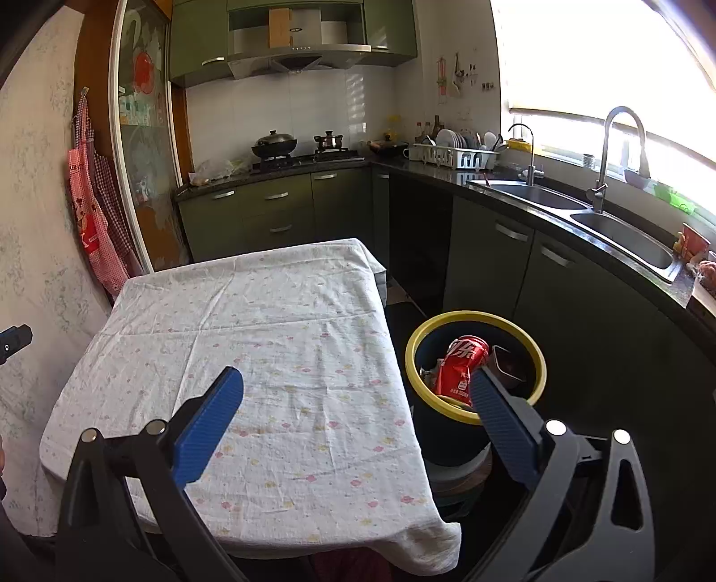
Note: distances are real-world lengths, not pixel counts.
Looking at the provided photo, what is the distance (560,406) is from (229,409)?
854 mm

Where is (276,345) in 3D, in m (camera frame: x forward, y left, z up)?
(0.369, 0.109, -0.072)

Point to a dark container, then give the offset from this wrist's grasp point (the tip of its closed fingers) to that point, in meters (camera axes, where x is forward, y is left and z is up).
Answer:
[510,365], offset (0.292, -0.275, -0.090)

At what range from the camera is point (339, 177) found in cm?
161.0

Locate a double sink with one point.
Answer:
(627, 233)

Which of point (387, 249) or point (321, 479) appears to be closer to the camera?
point (321, 479)

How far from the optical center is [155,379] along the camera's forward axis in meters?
0.308

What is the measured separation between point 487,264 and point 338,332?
0.670 meters

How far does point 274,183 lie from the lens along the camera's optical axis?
1.518 meters

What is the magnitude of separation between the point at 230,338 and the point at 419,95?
6.621 ft

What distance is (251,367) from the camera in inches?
13.20

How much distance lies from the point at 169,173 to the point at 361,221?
132.5 centimetres

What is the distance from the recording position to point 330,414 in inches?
10.75

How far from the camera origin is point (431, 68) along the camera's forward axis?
1.392m

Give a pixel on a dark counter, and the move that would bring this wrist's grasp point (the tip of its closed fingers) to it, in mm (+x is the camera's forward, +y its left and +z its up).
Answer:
(539, 219), offset (449, -474, 230)

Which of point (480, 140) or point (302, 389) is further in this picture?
point (480, 140)

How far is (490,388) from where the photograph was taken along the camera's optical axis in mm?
89

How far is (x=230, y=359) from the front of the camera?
0.347m

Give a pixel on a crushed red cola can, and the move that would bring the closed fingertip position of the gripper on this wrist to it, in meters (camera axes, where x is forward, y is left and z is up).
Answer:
(461,365), offset (0.227, -0.147, -0.063)

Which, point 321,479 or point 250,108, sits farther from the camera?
point 250,108

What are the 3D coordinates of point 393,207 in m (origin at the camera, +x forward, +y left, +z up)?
(1.457, -0.211, 0.478)
